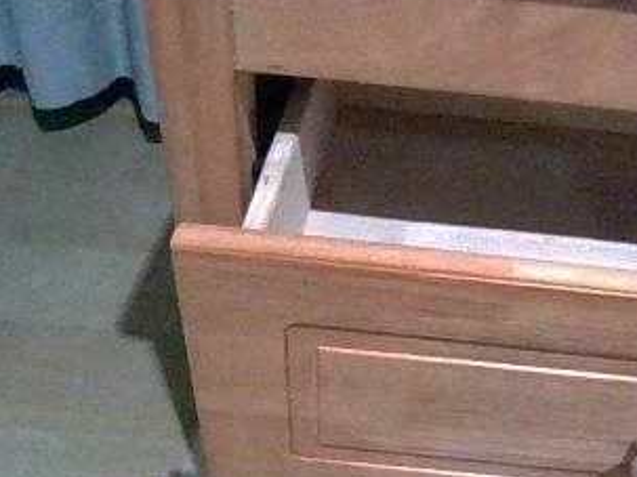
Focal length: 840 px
Looking through the camera, the surface at (341, 454) is about 36 cm away.
The surface at (511, 286) is at a depth of 29 cm.
The surface at (541, 211) sits deeper in the scene than the surface at (375, 360), by 19 cm.
In this image, the depth of the surface at (156, 45) is roughly 38 cm.
The real-world distance between the surface at (341, 454) and the surface at (375, 360) is approximately 6 cm.
